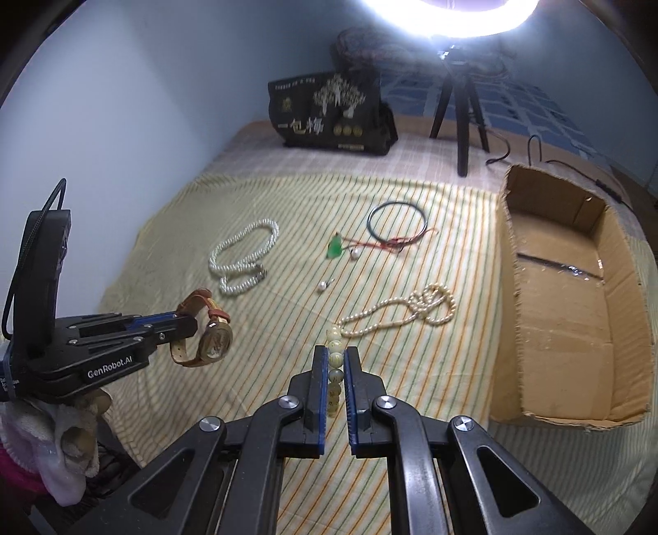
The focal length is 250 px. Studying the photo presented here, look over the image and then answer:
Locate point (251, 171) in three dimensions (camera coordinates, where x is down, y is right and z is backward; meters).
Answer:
(-0.216, -0.150, -0.428)

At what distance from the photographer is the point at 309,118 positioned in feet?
1.25

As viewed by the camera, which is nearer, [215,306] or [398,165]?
[215,306]

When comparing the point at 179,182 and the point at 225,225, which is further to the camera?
the point at 179,182

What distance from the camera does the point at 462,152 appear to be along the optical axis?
30.4 centimetres

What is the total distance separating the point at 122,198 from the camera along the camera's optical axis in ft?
1.17

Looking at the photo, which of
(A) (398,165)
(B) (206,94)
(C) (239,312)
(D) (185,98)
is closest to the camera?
(C) (239,312)

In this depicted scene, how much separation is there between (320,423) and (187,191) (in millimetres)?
536

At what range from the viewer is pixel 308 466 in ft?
0.55

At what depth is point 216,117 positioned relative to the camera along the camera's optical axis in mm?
487

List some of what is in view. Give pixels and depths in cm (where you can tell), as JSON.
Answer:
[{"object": "thin pearl necklace", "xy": [411, 309]}, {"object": "white pearl rope", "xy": [243, 259]}, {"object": "black bag", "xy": [329, 111], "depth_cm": 35.2}, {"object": "dark bangle", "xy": [397, 224]}, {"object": "open cardboard box", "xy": [576, 296]}, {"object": "cream bead bracelet", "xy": [334, 358]}]

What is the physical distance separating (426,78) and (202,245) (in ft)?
3.31

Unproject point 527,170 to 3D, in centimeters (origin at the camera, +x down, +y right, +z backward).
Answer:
(-13.3, 22.6, -20.3)

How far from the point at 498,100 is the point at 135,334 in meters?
1.02

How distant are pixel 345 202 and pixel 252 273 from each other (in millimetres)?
149

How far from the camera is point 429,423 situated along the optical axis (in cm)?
7.1

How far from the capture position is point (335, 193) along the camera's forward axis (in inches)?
13.17

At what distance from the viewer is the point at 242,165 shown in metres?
0.46
